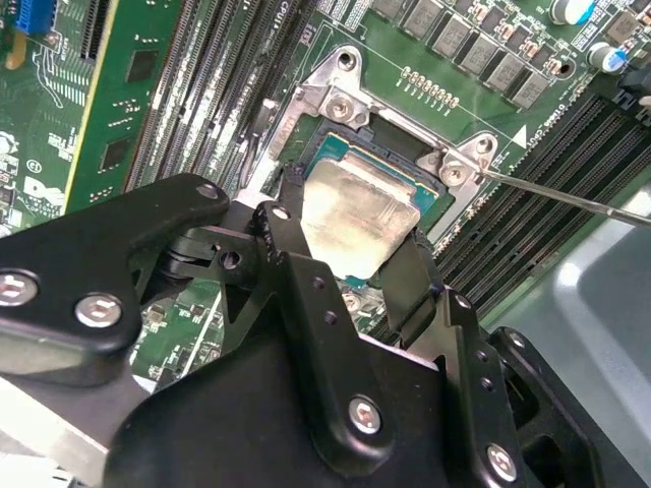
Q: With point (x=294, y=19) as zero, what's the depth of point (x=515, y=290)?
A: Compared with point (x=294, y=19), point (x=515, y=290) is farther from the lens by 56 mm.
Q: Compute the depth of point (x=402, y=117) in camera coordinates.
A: The camera sees point (x=402, y=117) at a depth of 133 mm.
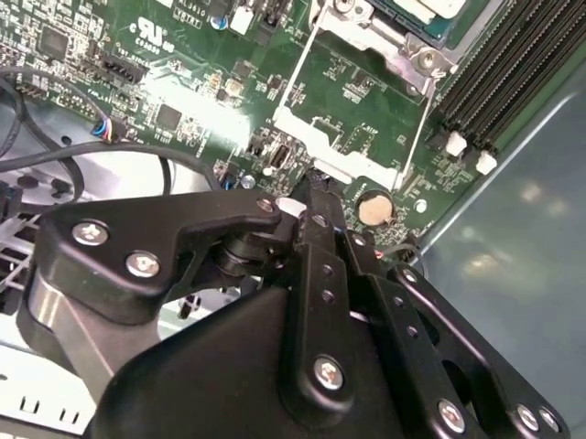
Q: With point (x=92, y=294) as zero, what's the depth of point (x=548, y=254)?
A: Compared with point (x=92, y=294), point (x=548, y=254) is farther from the lens by 119 mm.
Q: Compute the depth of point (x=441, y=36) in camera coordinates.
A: The camera sees point (x=441, y=36) at a depth of 161 mm.
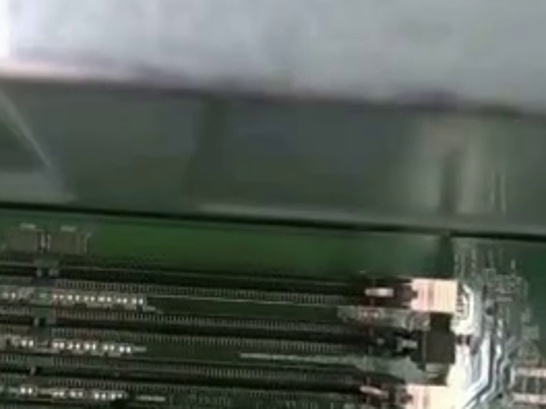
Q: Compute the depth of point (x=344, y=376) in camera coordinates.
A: The camera sees point (x=344, y=376) at a depth of 177 mm.
